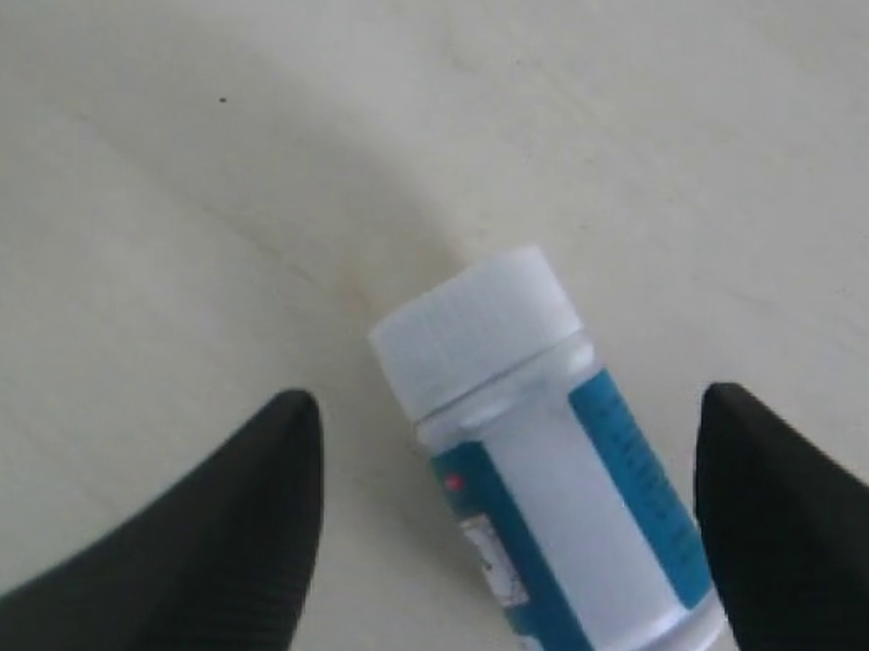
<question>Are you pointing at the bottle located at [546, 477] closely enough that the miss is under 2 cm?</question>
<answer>Yes</answer>
